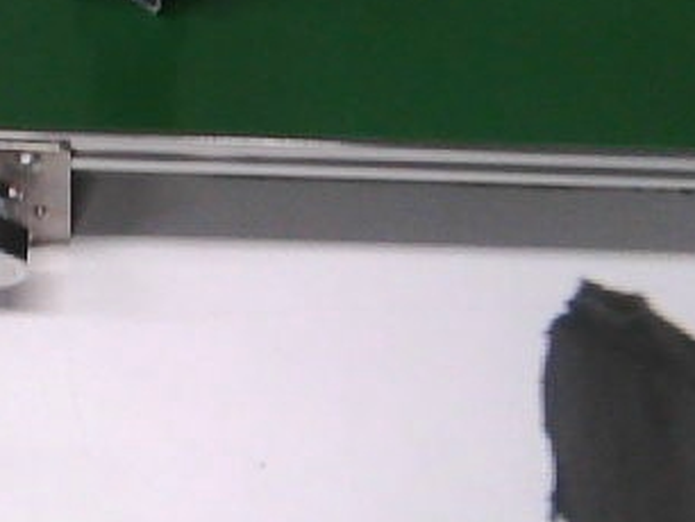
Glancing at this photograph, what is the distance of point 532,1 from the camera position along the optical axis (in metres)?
0.36

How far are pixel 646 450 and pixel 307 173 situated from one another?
0.24 m

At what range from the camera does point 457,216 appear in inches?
15.93

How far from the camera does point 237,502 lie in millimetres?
350

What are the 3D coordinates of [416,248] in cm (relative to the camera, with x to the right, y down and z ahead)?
(2.4, -0.5, 39.7)

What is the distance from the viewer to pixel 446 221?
0.40 meters

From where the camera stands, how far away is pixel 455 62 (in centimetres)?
34.4

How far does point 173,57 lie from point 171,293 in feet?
0.28

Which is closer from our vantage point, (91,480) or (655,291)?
(91,480)

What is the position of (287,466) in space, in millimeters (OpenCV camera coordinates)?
(-19, 63, 357)

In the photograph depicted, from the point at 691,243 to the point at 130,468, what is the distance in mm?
213

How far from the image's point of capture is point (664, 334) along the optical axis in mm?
102

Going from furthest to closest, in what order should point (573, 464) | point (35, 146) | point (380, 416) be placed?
point (380, 416)
point (35, 146)
point (573, 464)

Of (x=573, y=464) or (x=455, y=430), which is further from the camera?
(x=455, y=430)

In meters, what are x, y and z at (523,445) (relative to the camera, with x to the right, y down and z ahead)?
(0.055, 0.058, 0.375)

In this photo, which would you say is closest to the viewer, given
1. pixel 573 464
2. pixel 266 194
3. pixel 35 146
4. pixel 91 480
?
pixel 573 464

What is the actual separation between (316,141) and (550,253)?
117 mm

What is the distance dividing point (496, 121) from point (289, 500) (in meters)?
0.13

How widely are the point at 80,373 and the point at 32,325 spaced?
0.02m

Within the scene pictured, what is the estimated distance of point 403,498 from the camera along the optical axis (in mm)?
361

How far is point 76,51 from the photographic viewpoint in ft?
1.05

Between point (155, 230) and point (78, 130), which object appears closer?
point (78, 130)

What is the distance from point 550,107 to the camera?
343 mm
